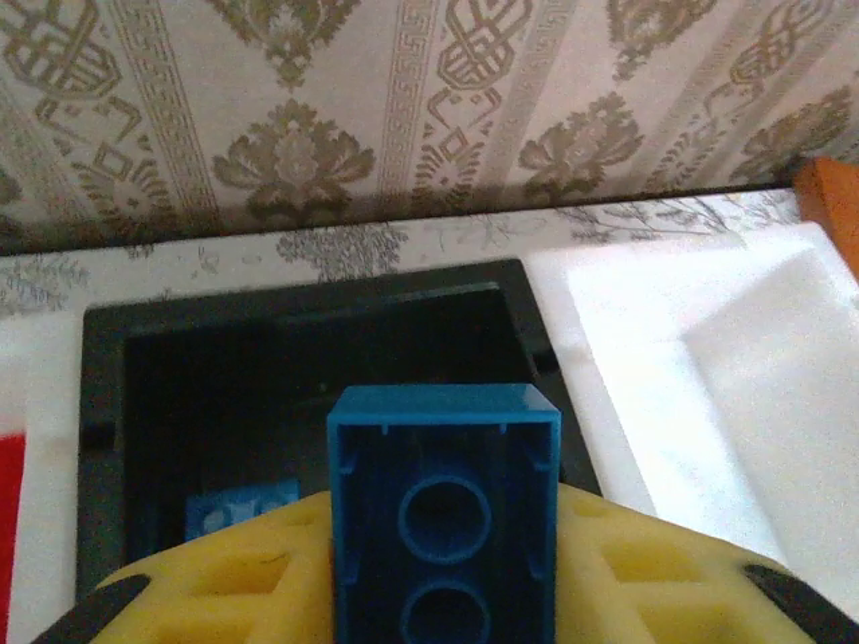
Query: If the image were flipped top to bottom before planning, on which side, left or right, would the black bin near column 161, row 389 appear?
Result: Left
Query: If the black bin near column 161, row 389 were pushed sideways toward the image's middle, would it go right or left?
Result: Right
